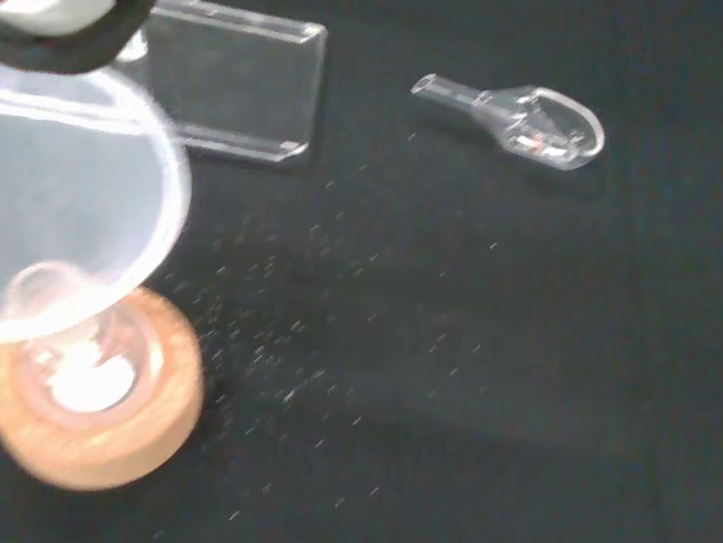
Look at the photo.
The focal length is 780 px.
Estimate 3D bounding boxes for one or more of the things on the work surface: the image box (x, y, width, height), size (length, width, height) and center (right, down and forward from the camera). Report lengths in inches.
clear plastic scoop: [410, 75, 195, 96], [4.3, 1.3, 0.8], [3.2, -3.5, 17.4] in

